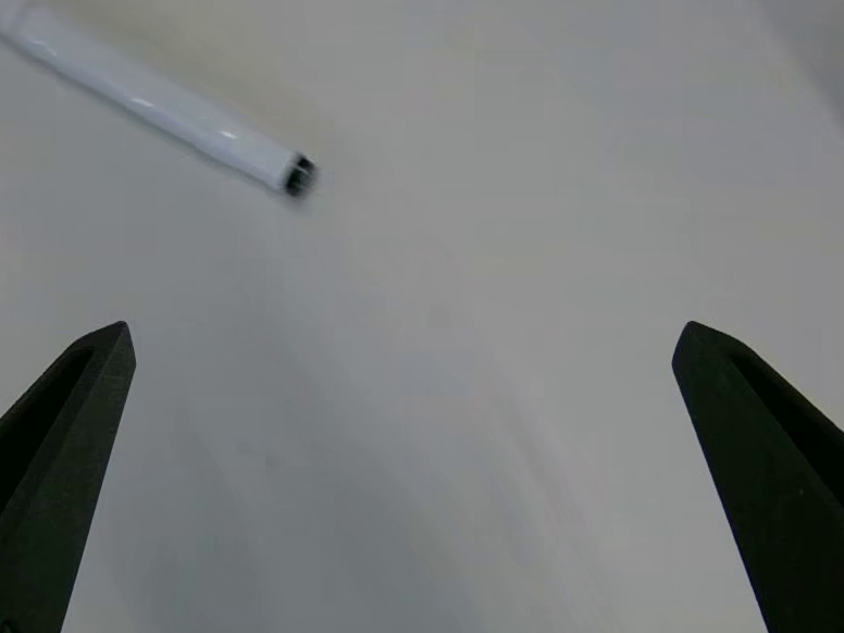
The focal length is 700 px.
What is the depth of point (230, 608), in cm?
23.4
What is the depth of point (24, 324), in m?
0.252
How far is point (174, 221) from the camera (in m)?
0.260
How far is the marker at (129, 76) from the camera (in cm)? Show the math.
Actual size ≈ 2.0 cm
Edges: (114, 105), (139, 59)
Size in pixels = sqrt((139 - 114)^2 + (105 - 59)^2) = 52 px
Depth = focal length * actual size / size in pixels = 700 * 2.0 / 52 = 26.9 cm
